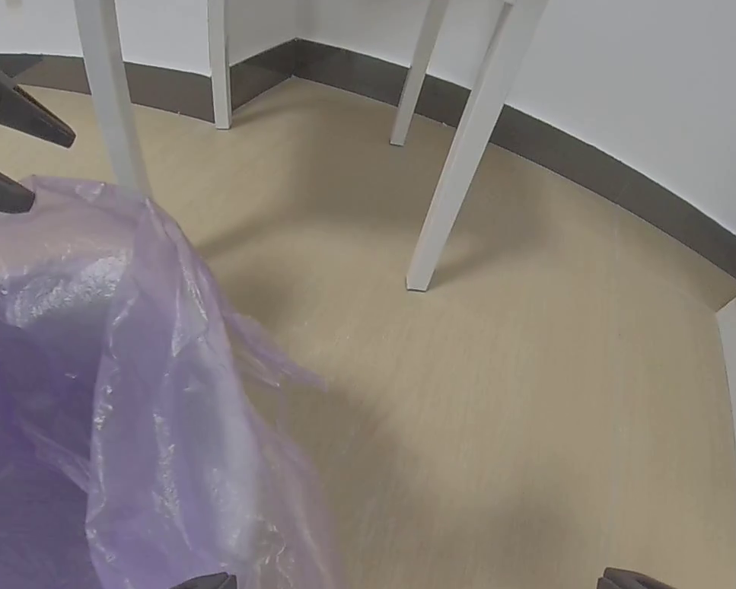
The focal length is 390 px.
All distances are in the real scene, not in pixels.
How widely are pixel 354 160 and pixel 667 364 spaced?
2.076 ft

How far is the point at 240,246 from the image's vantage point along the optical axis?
21.16 inches

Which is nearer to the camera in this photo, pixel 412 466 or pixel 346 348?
pixel 412 466

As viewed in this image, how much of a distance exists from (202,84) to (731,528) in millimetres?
1122

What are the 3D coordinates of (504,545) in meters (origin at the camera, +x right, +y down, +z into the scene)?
(0.136, 0.249, 0.328)

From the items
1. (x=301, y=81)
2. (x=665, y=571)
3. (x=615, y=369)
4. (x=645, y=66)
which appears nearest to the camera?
(x=665, y=571)

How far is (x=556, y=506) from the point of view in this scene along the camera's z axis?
35.9 cm

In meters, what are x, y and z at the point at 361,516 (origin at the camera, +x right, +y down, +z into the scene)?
(-0.009, 0.208, 0.335)

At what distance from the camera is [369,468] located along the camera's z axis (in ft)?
1.203

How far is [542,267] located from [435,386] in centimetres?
30.5

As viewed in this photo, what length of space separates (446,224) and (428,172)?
31.4 cm

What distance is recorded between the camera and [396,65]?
0.812 m

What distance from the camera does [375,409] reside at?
410 millimetres

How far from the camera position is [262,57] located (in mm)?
769

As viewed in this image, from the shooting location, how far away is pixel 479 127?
35.4 centimetres

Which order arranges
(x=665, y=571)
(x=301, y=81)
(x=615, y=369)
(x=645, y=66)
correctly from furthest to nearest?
(x=301, y=81) > (x=645, y=66) > (x=615, y=369) > (x=665, y=571)

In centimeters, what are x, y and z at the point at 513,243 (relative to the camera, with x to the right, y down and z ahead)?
(23.7, -9.0, 63.2)

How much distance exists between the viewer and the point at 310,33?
0.829m

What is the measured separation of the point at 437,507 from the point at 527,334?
0.895ft

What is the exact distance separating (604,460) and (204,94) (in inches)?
34.41

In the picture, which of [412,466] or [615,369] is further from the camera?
[615,369]

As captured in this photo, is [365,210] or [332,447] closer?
[332,447]

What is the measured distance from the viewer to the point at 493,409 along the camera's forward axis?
428mm
